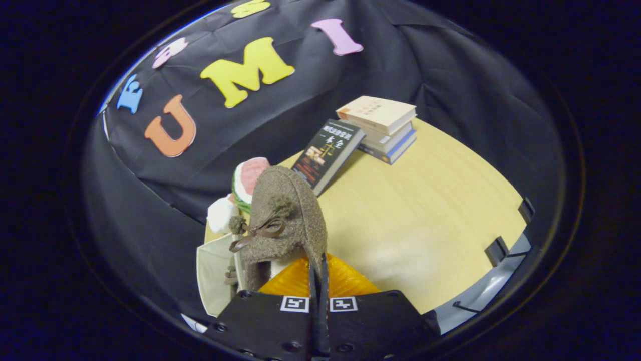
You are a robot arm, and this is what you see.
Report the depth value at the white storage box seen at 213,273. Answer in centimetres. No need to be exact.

Somewhere near 31 cm.

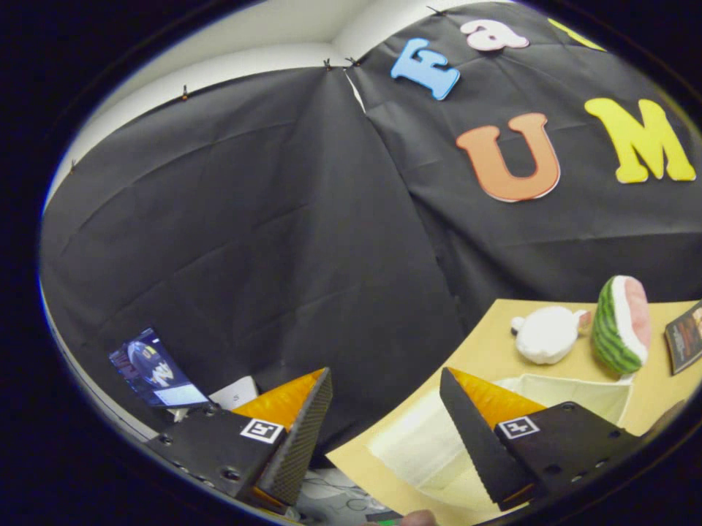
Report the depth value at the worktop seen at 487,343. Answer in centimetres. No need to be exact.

Somewhere near 54 cm.

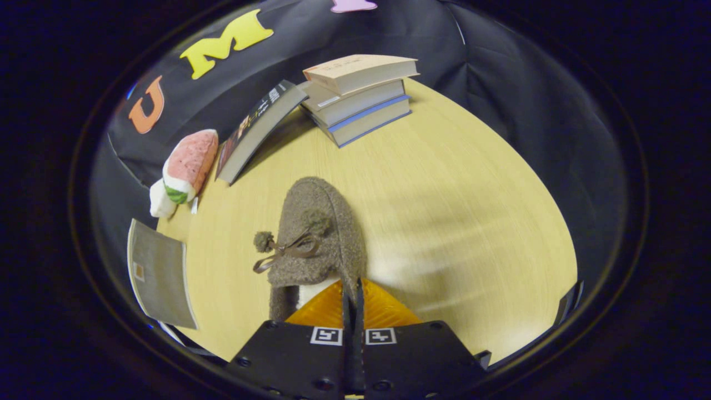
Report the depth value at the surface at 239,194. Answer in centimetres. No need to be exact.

Somewhere near 30 cm.

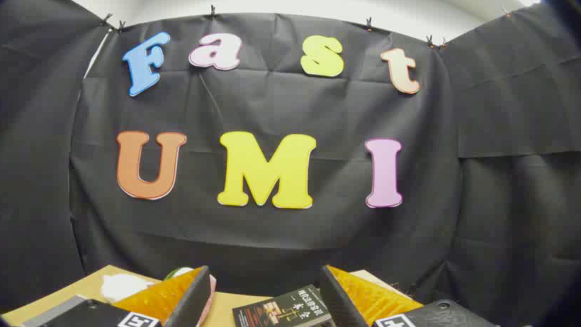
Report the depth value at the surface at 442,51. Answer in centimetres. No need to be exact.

Somewhere near 94 cm.

